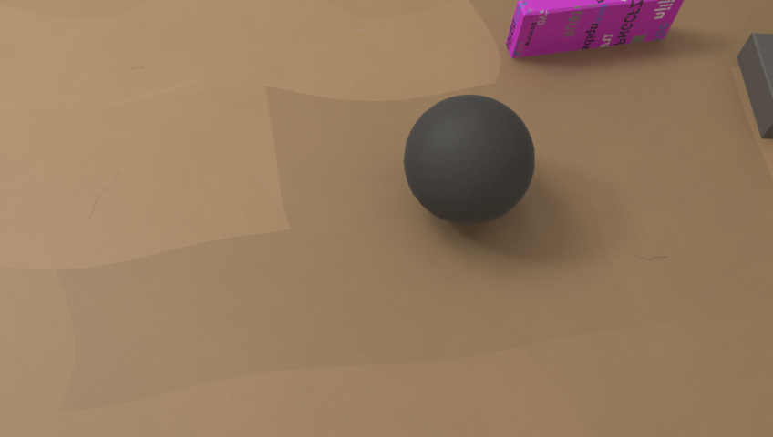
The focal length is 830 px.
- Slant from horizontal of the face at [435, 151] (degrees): 49
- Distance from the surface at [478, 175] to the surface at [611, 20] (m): 0.102
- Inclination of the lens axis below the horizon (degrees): 58
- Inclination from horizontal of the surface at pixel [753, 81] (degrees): 90
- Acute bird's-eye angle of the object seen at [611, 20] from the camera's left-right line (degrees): 13
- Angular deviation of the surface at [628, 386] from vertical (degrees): 90
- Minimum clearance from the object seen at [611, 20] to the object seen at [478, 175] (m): 0.045
